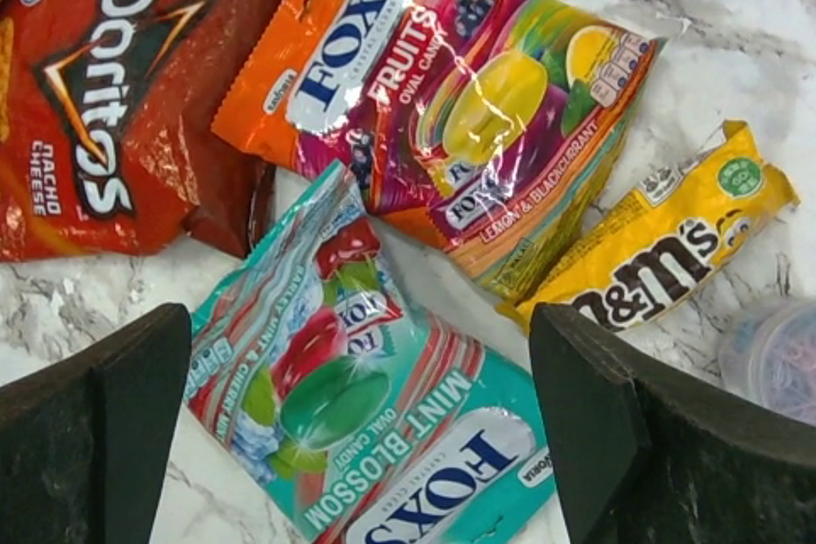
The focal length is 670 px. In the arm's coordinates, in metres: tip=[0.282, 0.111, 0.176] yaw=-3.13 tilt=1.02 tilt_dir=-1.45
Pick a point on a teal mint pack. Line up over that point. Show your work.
Teal mint pack: at (392, 434)
Spot straight below the gripper: (421, 316)
Error right in the picture ≈ -0.014 m
Error up in the picture ≈ -0.048 m
Picture right, in the arm's axes = (cos(yaw), sin(yaw)) = (cos(-3.13), sin(-3.13)) = (-1.000, -0.012)
Picture up, in the arm's axes = (-sin(yaw), cos(yaw)) = (0.012, -1.000)
Move = error right × picture right + error up × picture up = -0.014 × (-1.000, -0.012) + (-0.048) × (0.012, -1.000) = (0.013, 0.048) m
New position = tip + move = (0.282, 0.111) + (0.013, 0.048) = (0.295, 0.159) m
Distance to move = √(0.013² + 0.048²) = 0.050 m
Lined up already (within 0.02 m)? 0.050 ≥ 0.02, so no
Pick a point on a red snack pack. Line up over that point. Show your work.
Red snack pack: at (68, 144)
Spot straight below the gripper: (421, 316)
Error right in the picture ≈ -0.169 m
Error up in the picture ≈ 0.082 m
Picture right, in the arm's axes = (cos(yaw), sin(yaw)) = (cos(-3.13), sin(-3.13)) = (-1.000, -0.012)
Picture up, in the arm's axes = (-sin(yaw), cos(yaw)) = (0.012, -1.000)
Move = error right × picture right + error up × picture up = -0.169 × (-1.000, -0.012) + 0.082 × (0.012, -1.000) = (0.170, -0.080) m
New position = tip + move = (0.282, 0.111) + (0.170, -0.080) = (0.452, 0.031) m
Distance to move = √(0.170² + (-0.080)²) = 0.188 m
Lined up already (within 0.02 m)? 0.188 ≥ 0.02, so no
